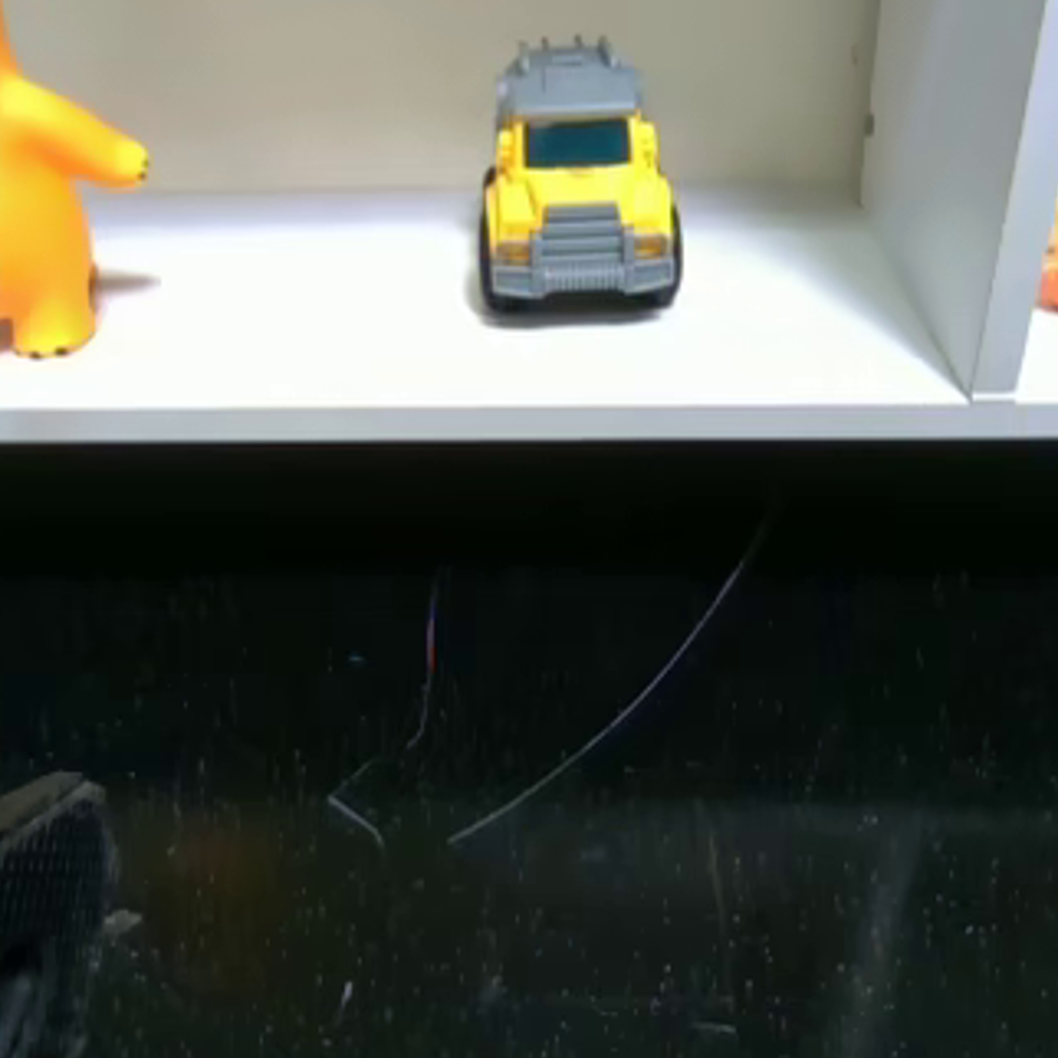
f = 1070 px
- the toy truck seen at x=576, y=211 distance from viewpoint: 31.6 cm
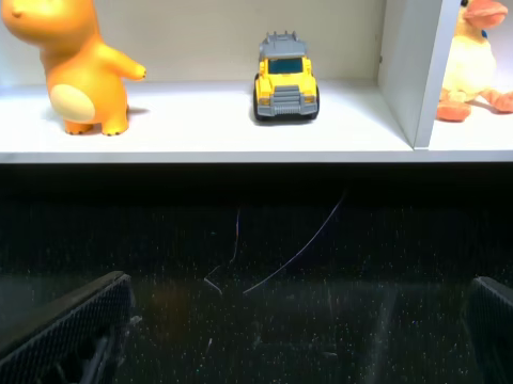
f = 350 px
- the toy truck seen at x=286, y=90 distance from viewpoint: 31.6 cm
